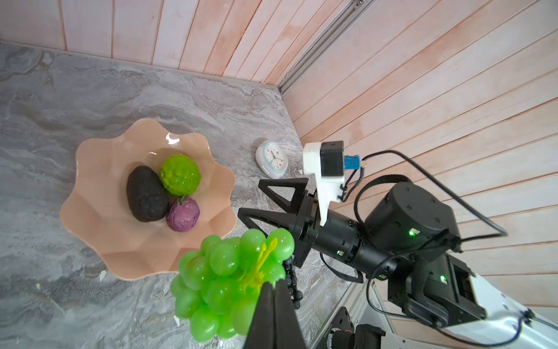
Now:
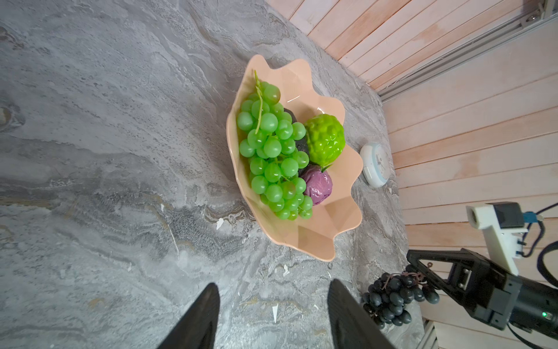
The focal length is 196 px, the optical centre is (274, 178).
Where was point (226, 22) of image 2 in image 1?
[69, 103]
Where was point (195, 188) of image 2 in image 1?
[69, 258]
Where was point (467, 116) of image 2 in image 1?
[345, 91]
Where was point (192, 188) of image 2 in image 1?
[65, 260]
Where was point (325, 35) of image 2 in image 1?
[195, 62]
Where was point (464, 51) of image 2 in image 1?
[326, 37]
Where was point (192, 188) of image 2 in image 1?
[66, 260]
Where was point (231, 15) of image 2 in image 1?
[74, 93]
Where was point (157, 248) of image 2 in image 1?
[42, 317]
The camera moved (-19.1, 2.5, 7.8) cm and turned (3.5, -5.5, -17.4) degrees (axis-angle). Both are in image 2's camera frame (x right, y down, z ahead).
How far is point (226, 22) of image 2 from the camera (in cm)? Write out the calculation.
Match in image 1: (69, 103)
Lens distortion: small, but non-square pixels can throw off triangulation
Estimated depth ≈ 28.6 cm
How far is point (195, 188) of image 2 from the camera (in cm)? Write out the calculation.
Match in image 1: (69, 258)
Lens distortion: small
With the camera's turn undone = (69, 258) rotated by (-3.5, 5.5, 17.4) degrees = (87, 206)
Shift in x = 87 - 195 = -108 px
Pixels from centre = 87 - 274 = -187 px
Depth = (focal length · move right - pixels from centre · move ahead) / shift = (196 · (-19.1) - (-187) · 7.8) / (-108) = (-3743.6 - (-1458.6)) / (-108) = -2285 / (-108) = 21.2 cm
